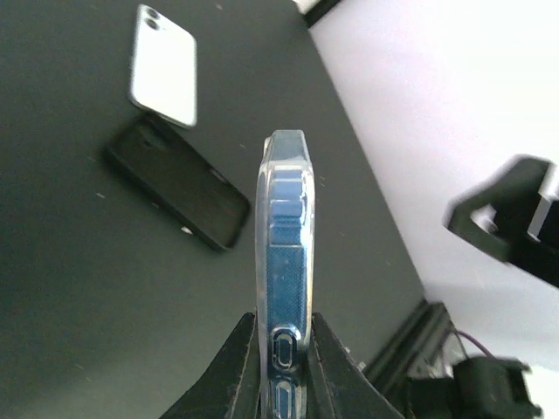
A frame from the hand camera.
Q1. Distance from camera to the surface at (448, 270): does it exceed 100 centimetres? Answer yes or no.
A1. no

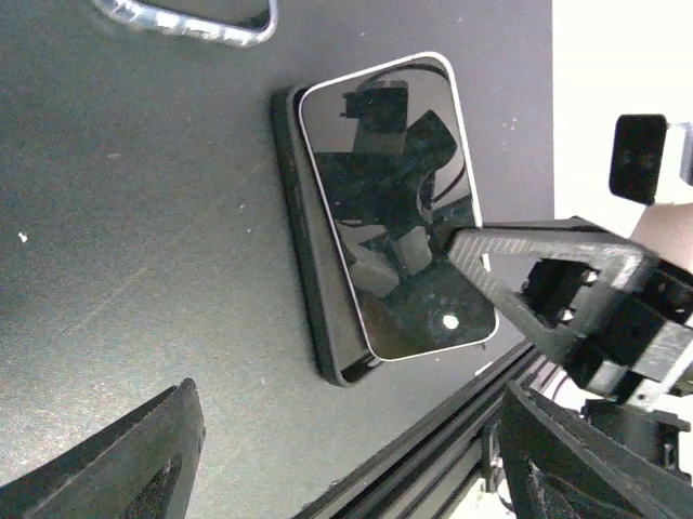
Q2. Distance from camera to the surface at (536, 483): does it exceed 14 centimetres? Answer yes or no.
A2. no

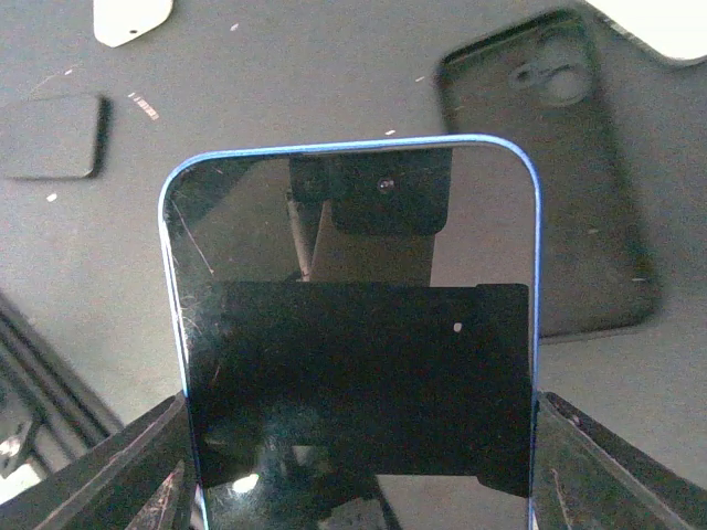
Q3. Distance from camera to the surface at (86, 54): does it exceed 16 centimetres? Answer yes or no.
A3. yes

